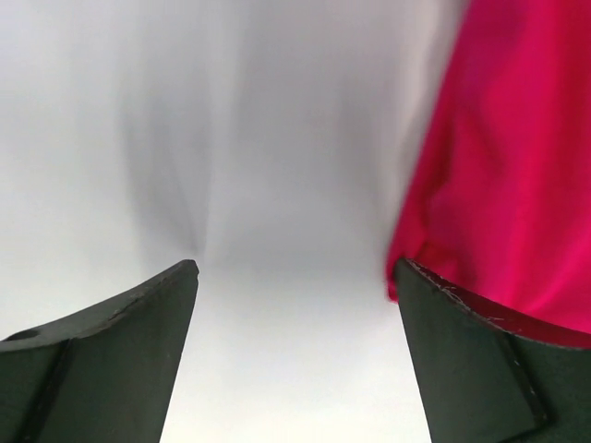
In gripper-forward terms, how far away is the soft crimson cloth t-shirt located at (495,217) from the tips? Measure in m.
0.007 metres

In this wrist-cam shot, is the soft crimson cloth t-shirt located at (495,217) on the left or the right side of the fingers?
Right

